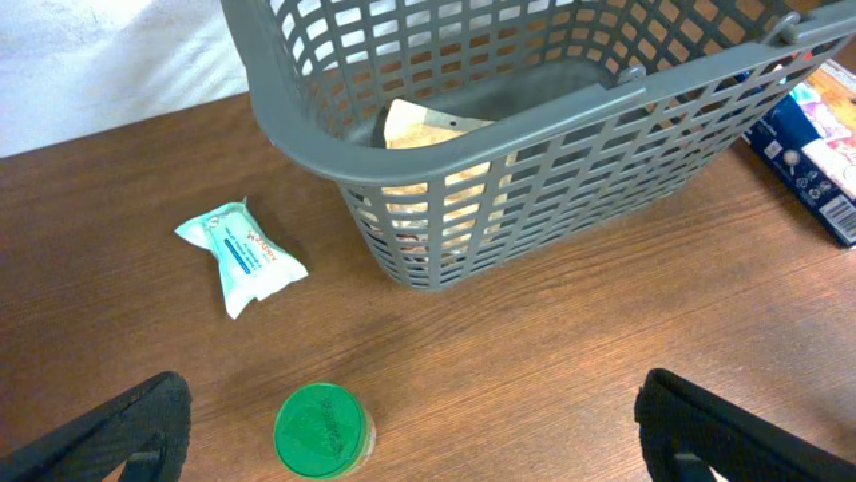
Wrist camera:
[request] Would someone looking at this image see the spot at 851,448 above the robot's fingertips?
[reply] No.
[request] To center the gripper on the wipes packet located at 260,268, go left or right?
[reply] Going by the photo, left.
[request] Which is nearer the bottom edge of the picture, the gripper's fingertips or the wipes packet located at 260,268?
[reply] The gripper's fingertips are nearer the bottom of the picture than the wipes packet located at 260,268.
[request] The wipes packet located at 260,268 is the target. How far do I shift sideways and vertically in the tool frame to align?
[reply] The alignment correction needed for the wipes packet located at 260,268 in the tool frame is 17.2 cm left and 14.6 cm down.
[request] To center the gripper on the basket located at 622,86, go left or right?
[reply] Going by the photo, right.
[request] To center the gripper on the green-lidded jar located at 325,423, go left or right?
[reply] Going by the photo, left.
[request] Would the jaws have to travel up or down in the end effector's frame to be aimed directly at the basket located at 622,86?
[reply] To aim directly at the basket located at 622,86, the end effector must shift, in its own frame, up.
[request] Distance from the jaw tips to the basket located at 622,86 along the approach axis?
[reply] Estimated 14.4 cm.
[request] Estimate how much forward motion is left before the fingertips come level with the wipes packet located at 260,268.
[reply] Looks like 31.2 cm.
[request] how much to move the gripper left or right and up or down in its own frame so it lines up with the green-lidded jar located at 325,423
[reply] It's 7.5 cm left and 18.8 cm down in the gripper's frame.
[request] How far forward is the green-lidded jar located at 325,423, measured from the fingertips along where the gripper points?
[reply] Roughly 15.6 cm.
